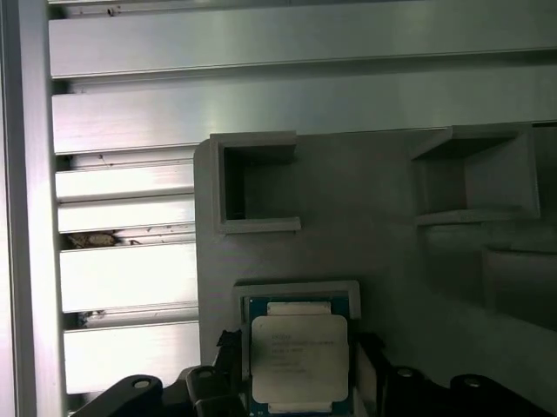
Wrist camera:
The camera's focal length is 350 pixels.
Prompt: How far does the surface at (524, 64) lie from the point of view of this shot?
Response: 18.4 centimetres

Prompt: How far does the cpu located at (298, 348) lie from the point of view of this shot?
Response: 14.7 centimetres

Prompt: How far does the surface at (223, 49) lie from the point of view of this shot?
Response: 17.8 centimetres

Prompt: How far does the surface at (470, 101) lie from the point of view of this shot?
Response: 18.0 centimetres

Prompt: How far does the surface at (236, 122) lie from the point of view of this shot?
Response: 17.6 centimetres

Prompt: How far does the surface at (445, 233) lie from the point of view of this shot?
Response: 17.0 centimetres

